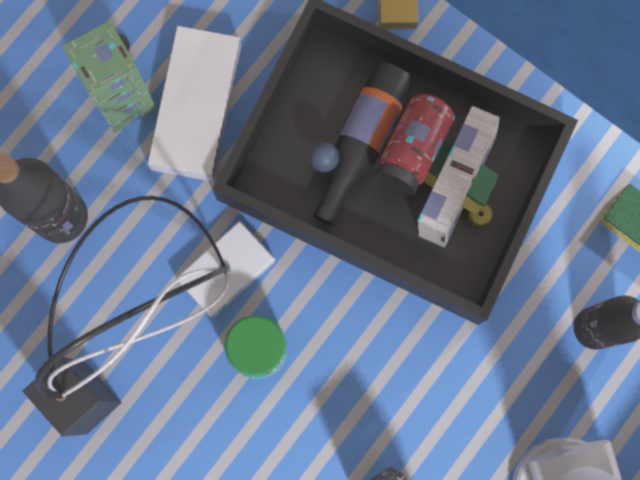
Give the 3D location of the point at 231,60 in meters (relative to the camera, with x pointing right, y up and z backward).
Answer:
(-0.122, 0.248, -1.483)

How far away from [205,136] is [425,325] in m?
0.397

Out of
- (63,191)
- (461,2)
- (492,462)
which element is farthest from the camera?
(461,2)

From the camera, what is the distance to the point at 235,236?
4.764 feet

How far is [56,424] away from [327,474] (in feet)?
1.218

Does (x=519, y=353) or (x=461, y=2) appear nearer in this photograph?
(x=519, y=353)

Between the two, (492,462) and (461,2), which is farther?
(461,2)

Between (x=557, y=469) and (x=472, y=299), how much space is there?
10.72 inches

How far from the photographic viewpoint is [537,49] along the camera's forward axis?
235.2 cm

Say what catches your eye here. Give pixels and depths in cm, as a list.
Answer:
- ball (324, 157): 142.2 cm
- box (110, 76): 132.6 cm

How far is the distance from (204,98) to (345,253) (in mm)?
292

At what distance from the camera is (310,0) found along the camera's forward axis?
1.463 metres

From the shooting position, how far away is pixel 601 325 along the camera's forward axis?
1.340 metres

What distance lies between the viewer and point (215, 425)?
144.2 cm

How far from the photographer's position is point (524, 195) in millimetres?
1499

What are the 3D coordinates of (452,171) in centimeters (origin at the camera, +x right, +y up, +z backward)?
(17.4, 9.0, -141.0)

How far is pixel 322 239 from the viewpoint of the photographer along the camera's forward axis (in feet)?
4.625

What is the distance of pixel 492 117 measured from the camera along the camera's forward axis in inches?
55.94
